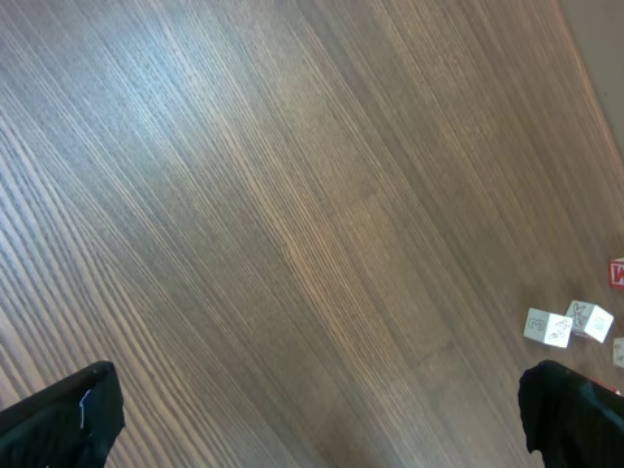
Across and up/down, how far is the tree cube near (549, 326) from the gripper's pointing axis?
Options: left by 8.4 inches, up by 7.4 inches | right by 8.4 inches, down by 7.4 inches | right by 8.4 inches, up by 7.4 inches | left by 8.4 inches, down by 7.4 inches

right by 8.4 inches, down by 7.4 inches

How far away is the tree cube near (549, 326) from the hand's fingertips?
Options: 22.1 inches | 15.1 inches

15.1 inches

